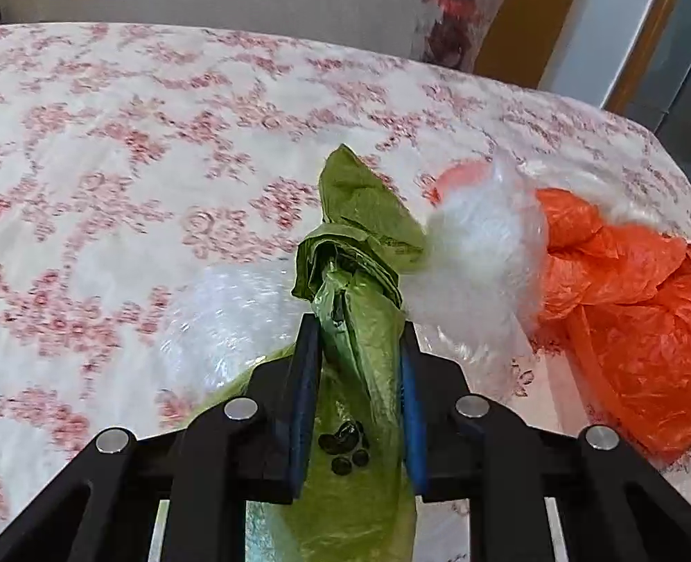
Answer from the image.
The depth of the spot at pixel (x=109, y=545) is 50 millimetres.
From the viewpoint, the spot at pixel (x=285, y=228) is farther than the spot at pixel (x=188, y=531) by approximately 177 millimetres.
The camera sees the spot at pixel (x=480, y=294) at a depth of 152 millimetres.
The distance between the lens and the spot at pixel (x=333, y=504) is 94 millimetres.
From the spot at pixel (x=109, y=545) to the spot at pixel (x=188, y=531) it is 14 millimetres.
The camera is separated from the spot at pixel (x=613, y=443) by 65 millimetres.
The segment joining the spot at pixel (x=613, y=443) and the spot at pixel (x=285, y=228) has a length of 194 millimetres.
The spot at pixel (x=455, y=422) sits 79 millimetres from the camera.
